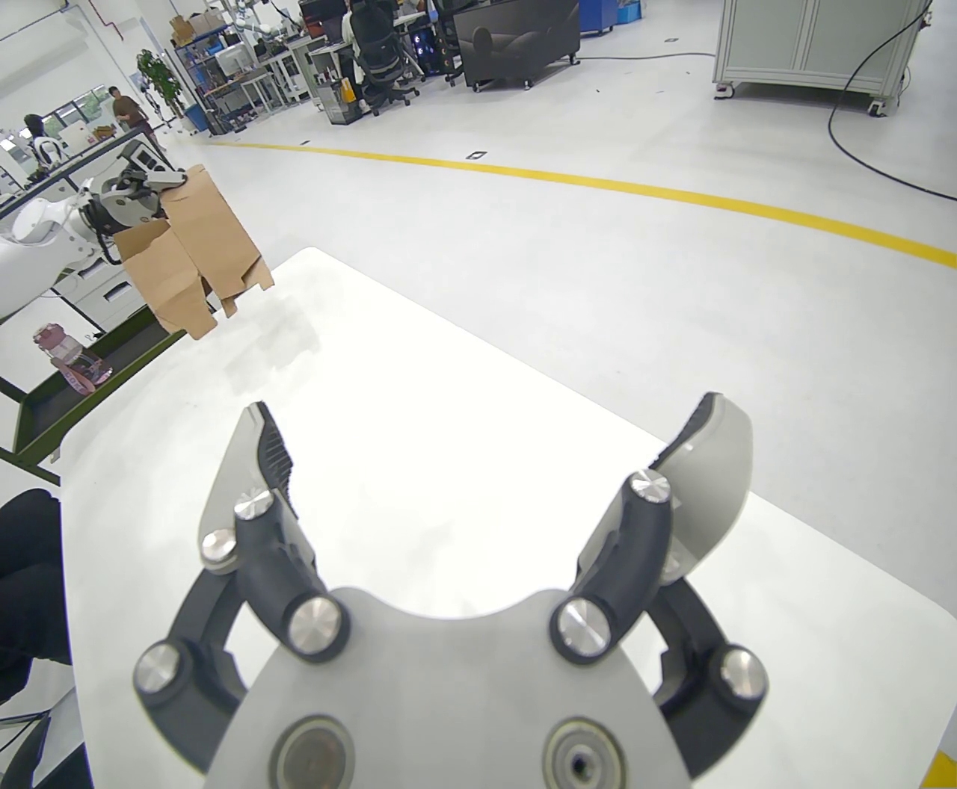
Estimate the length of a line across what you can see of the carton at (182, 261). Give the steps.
True size ≈ 15.9 cm
Edge pixels: (139, 290), (239, 223)
Size in pixels = √((239 - 139)² + (290 - 223)²) = 120 px
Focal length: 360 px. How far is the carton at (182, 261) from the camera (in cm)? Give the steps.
Distance = focal length × true size / size in pixels = 360 × 15.9 / 120 = 47.7 cm
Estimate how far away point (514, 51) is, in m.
2.421
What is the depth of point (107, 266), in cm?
119.2
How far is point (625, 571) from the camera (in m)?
0.061
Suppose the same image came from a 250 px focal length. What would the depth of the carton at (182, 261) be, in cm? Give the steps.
Distance = focal length × true size / size in pixels = 250 × 15.9 / 120 = 33.1 cm
